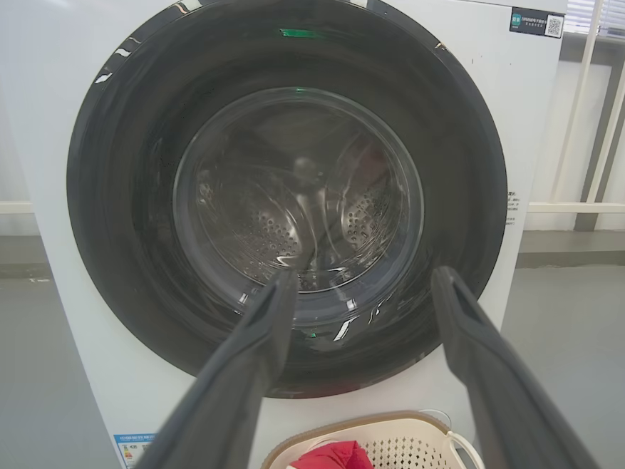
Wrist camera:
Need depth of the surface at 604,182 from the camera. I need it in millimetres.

~1478mm

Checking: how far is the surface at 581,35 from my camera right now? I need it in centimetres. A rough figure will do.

~123cm

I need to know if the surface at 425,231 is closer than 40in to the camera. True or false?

True

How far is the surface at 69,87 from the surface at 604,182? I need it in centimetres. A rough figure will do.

~198cm

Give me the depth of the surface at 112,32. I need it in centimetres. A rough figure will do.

~38cm

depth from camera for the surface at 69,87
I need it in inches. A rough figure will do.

~16in

